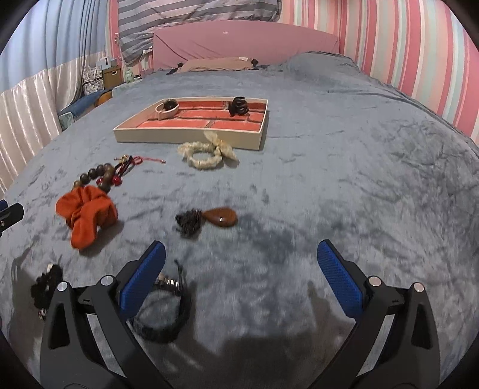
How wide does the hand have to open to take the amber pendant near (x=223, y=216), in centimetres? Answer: 2.2 cm
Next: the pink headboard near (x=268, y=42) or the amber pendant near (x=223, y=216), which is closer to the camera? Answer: the amber pendant
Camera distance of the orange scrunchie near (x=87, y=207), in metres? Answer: 0.147 m
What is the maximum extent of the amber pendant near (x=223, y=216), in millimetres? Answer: 35 mm
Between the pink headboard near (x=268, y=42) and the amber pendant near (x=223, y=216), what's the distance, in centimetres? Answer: 194.9 cm
